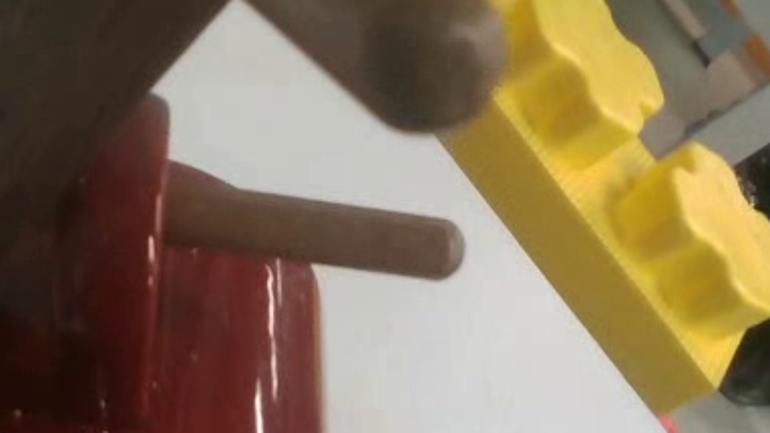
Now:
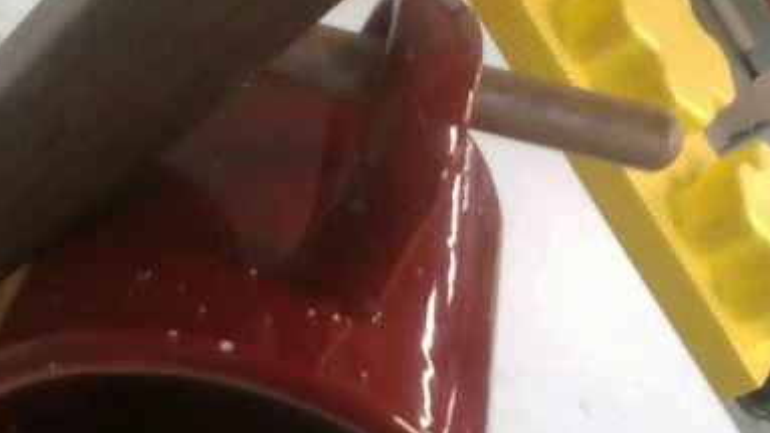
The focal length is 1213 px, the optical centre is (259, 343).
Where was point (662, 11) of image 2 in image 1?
[581, 25]
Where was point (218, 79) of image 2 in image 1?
out of view
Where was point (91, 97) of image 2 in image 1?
out of view
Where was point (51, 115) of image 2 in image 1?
out of view
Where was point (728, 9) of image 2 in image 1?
out of view
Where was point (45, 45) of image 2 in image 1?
out of view
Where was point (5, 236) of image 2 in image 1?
out of view
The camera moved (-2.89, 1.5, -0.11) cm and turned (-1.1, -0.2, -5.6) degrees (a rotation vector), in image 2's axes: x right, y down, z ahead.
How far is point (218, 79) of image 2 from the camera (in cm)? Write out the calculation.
Match in image 1: out of view, so can't triangulate
Depth: about 16.5 cm
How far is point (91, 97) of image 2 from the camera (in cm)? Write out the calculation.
Match in image 1: out of view, so can't triangulate
Depth: about 17.0 cm
